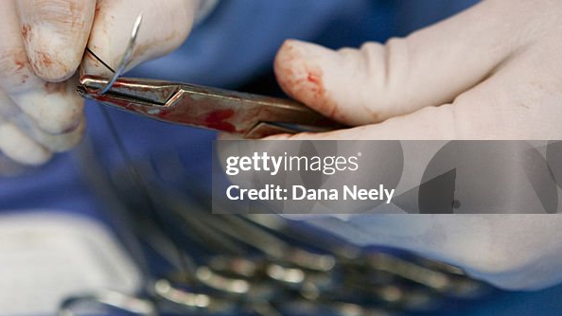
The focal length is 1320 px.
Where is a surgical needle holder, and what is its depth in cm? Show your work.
Position in the image: (204, 107)
Opposite edges: (79, 87), (341, 126)
Apparent size = sqrt((341 - 79)^2 + (126 - 87)^2) = 265 px
Real size: about 9.0 cm
Depth = focal length * real size / apparent size = 1320 * 9.0 / 265 = 44.8 cm
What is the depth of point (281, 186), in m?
0.467
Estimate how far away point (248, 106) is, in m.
0.458
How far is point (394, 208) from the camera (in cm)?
46.6
